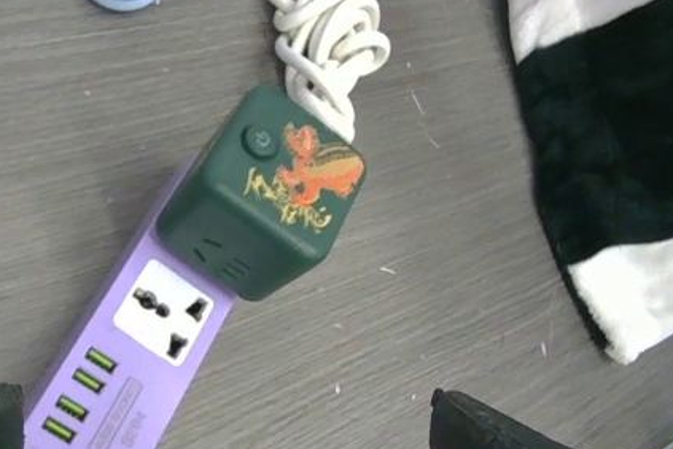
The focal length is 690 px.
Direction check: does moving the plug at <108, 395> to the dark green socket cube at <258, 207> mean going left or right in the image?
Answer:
Right.
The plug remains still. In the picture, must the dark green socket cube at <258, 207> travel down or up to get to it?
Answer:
Down.
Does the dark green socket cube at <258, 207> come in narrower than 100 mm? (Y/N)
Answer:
Y.
